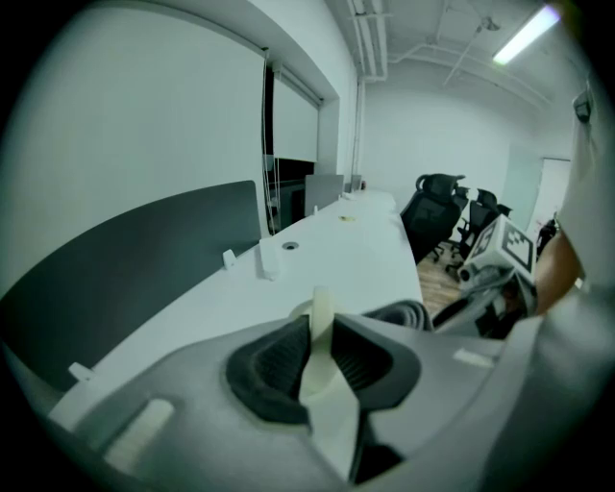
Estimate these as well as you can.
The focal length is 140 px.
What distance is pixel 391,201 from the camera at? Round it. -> It's about 1.63 m away.
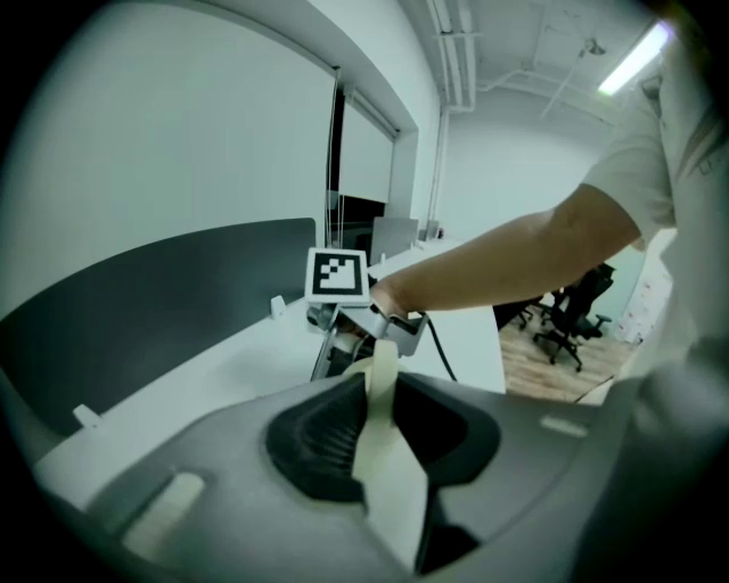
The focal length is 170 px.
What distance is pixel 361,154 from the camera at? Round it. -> It's about 0.90 m away.
